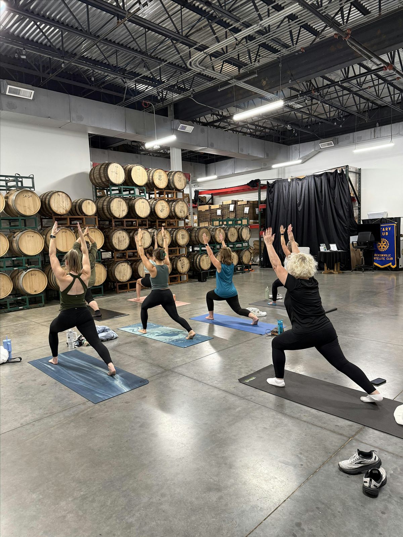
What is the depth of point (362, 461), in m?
2.451
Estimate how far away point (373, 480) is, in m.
2.283
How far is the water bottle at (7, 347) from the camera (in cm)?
511.7
